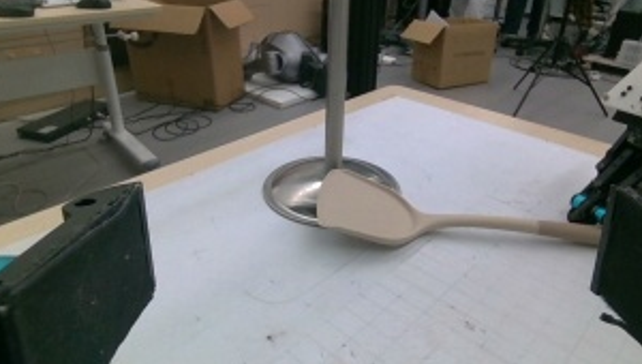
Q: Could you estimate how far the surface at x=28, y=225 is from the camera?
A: 0.451m
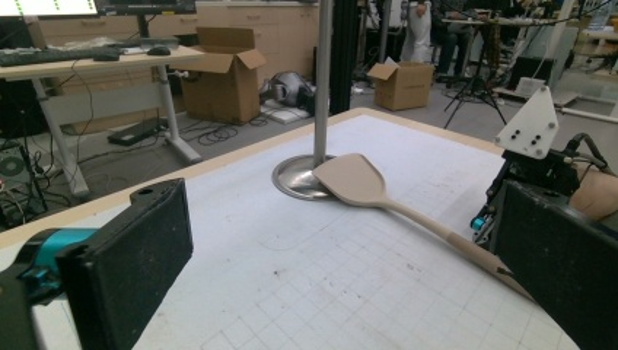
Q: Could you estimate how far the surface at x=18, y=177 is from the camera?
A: 1.323m
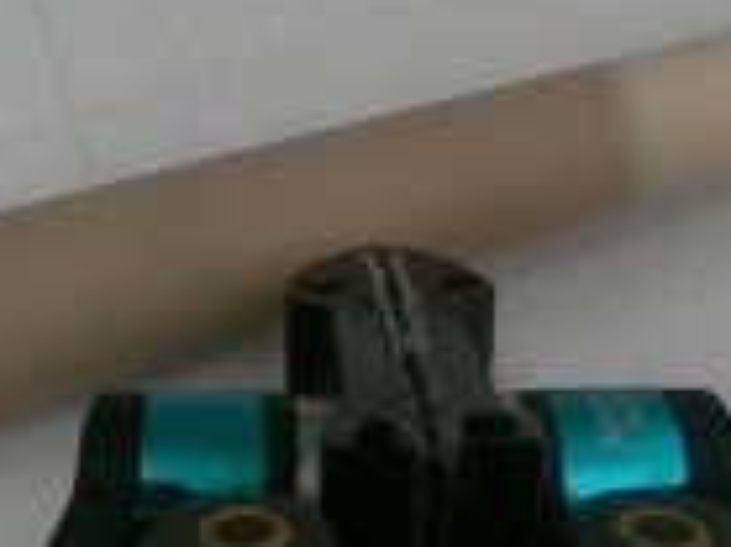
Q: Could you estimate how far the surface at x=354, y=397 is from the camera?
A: 0.076m
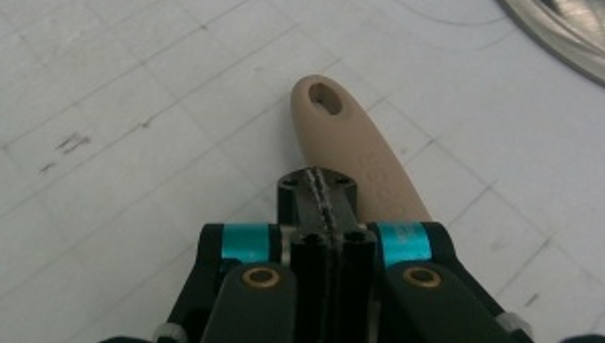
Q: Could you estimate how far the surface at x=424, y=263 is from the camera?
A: 0.069m
